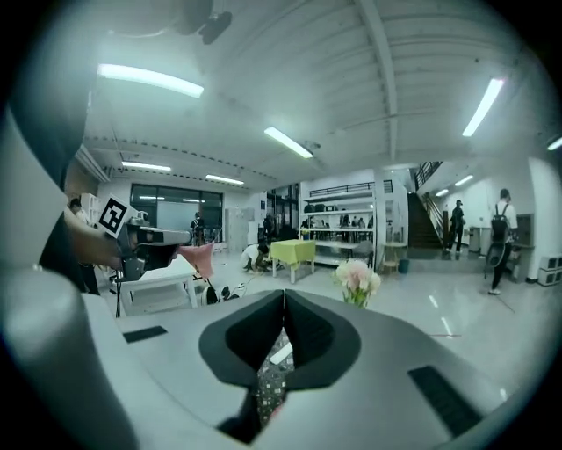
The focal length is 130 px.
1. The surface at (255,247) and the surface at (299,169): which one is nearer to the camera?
the surface at (255,247)
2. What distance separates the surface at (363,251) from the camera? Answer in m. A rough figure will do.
2.3 meters
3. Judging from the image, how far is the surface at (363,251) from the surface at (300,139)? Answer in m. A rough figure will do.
2.5 meters
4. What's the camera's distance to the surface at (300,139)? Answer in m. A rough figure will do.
2.4 meters
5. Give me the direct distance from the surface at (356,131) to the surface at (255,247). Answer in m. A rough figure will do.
3.2 meters
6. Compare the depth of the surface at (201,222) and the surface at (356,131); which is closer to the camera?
the surface at (356,131)
